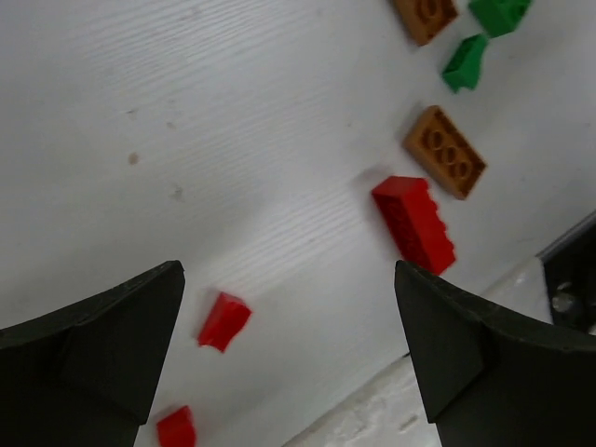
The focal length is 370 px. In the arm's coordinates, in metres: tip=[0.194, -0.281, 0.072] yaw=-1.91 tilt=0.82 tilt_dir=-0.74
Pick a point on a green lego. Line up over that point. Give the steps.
Green lego: pixel (462, 72)
Going straight down, the gripper lands at: (246, 241)
Offset right in the picture ~ 0.141 m
Offset up in the picture ~ 0.102 m
Picture right, in the arm's axes = (cos(yaw), sin(yaw)) = (cos(-1.91), sin(-1.91)) = (-0.333, -0.943)
Picture up, in the arm's axes = (-sin(yaw), cos(yaw)) = (0.943, -0.333)
Move = offset right * picture right + offset up * picture up = 0.141 * (-0.333, -0.943) + 0.102 * (0.943, -0.333) = (0.049, -0.167) m
Target = tip + move = (0.194, -0.281) + (0.049, -0.167) = (0.243, -0.448) m
Length of the move = sqrt(0.049**2 + (-0.167)**2) = 0.174 m
Lined up already (within 0.02 m)? 0.174 >= 0.02, so no
